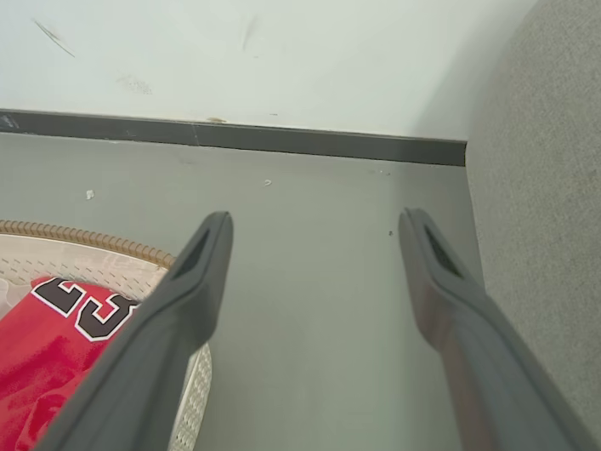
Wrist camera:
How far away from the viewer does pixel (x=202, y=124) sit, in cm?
58.2
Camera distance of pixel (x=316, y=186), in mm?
566
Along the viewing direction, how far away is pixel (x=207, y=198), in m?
0.560
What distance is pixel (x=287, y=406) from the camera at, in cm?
41.3
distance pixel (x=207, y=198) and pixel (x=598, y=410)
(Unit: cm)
46.2
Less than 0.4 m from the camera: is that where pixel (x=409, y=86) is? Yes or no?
No
